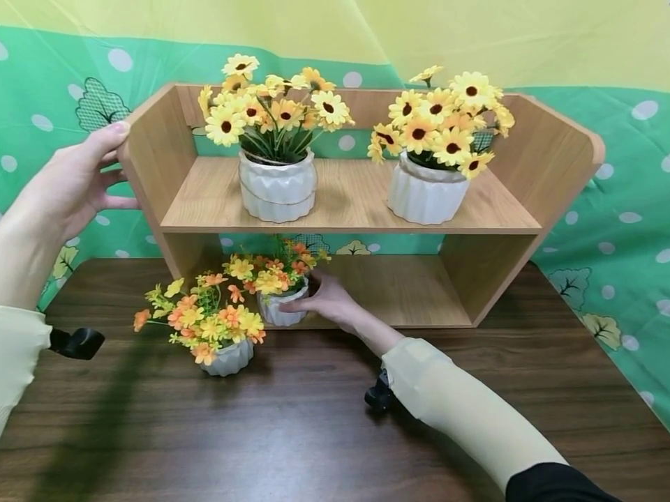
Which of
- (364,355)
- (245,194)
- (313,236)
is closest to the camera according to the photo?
(245,194)

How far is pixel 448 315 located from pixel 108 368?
0.581 meters

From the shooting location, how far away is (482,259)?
22.21 inches

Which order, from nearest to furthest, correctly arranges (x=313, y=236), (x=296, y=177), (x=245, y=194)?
(x=296, y=177) < (x=245, y=194) < (x=313, y=236)

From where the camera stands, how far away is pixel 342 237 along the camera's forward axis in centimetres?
69.8

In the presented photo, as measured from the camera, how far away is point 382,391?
1.402 feet

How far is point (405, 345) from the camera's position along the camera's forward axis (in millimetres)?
427

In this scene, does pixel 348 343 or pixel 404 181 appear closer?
pixel 404 181

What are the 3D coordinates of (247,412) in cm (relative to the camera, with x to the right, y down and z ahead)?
(-12.7, 26.1, 46.7)

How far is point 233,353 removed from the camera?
0.466 m

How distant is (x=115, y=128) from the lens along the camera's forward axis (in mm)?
303

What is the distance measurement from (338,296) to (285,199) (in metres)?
0.204

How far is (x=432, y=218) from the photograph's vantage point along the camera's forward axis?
0.409 metres

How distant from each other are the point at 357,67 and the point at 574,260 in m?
0.582

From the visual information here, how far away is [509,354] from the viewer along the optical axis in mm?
567

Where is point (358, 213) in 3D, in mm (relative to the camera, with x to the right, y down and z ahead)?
(30, -55, 424)

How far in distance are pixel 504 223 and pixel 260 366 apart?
429 millimetres

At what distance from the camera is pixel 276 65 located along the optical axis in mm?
424

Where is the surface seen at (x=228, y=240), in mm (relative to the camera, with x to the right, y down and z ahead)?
(-223, -25, 670)

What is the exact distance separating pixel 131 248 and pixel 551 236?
33.57 inches

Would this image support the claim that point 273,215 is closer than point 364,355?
Yes

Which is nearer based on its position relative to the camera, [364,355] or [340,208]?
[340,208]

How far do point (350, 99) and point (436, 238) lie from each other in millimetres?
392
